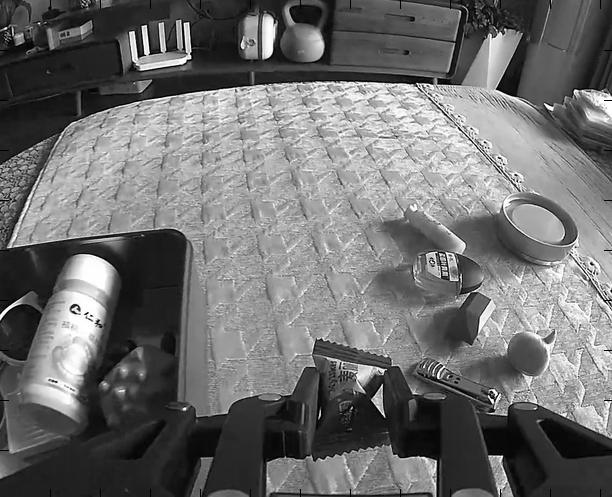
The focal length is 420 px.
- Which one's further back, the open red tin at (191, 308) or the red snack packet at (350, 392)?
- The open red tin.
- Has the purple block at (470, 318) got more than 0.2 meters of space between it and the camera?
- Yes.
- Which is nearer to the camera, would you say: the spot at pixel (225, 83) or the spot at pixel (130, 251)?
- The spot at pixel (130, 251).
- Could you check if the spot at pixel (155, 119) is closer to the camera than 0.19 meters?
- No.
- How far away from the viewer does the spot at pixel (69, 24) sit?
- 1.345 meters.
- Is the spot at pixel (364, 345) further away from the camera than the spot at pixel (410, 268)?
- No.
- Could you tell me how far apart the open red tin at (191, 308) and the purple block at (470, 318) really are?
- 0.173 meters.
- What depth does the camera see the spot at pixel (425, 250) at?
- 0.301 meters.
